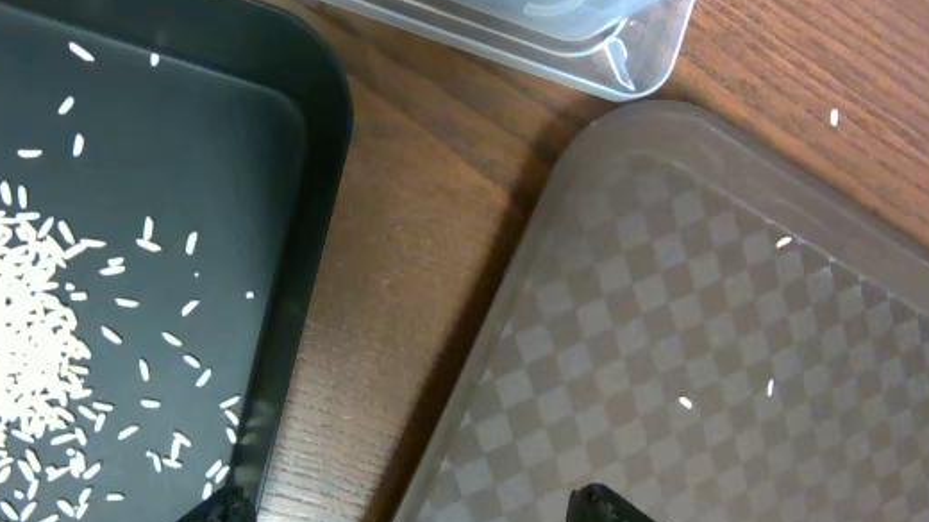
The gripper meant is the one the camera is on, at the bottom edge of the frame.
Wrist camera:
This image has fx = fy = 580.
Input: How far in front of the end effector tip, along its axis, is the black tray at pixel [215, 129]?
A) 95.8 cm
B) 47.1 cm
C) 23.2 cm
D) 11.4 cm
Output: D
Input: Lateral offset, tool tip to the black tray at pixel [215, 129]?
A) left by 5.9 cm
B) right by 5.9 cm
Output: A
